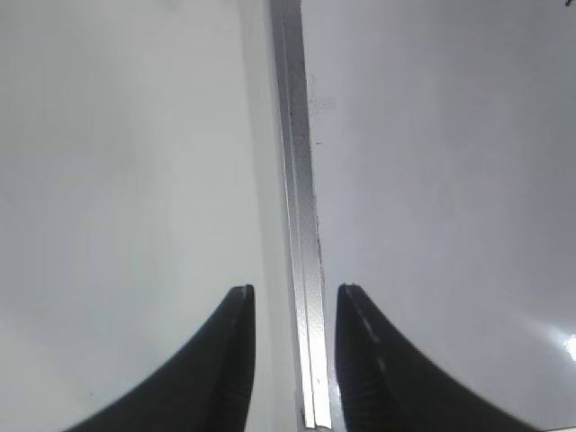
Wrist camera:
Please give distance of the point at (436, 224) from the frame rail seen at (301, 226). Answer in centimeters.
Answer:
approximately 9.8 cm
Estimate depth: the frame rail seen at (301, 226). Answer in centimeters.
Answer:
approximately 31.7 cm
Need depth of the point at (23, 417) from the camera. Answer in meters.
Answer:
approximately 0.329 m
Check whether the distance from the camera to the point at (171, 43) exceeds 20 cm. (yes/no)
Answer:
yes
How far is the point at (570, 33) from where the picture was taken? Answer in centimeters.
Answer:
approximately 30.6 cm
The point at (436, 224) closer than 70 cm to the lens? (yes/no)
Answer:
yes
